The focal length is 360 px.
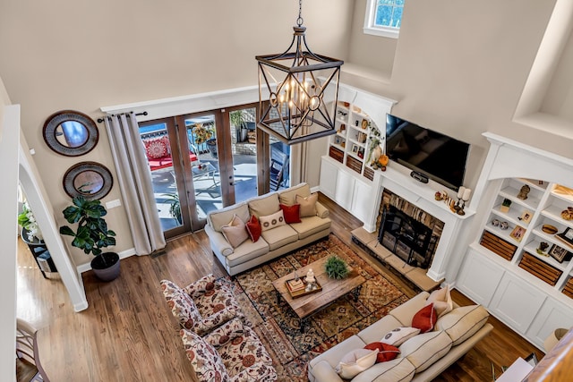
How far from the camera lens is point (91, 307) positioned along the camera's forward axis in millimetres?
5383

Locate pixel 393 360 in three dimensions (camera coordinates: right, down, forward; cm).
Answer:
(109, 174, 373)

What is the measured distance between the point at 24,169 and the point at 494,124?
216 inches

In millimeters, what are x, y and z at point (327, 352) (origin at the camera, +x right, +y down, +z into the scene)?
(477, 1887, 4273)

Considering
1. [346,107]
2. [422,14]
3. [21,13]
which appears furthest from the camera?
[346,107]

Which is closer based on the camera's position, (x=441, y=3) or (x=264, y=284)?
(x=441, y=3)

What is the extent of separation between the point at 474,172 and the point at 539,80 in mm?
1306

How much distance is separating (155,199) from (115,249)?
1094 millimetres

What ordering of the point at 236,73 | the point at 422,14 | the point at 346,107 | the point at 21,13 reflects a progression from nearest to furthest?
the point at 21,13, the point at 422,14, the point at 236,73, the point at 346,107

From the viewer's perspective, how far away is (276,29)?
607 centimetres

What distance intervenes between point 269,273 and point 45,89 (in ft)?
13.5

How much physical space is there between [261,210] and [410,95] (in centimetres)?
303

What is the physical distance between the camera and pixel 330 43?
675 cm

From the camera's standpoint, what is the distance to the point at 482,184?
4.89 m

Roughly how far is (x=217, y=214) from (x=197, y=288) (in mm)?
1451

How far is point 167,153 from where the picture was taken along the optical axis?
6133 millimetres

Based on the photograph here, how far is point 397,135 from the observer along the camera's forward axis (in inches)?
225

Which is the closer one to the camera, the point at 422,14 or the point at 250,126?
the point at 422,14

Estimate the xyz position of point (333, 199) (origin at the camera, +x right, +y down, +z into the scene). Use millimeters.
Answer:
(1029, 196, 7988)

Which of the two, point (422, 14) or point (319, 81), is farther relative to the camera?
point (319, 81)

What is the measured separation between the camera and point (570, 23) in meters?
4.05

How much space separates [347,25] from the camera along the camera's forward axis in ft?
22.2

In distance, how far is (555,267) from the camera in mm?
4625
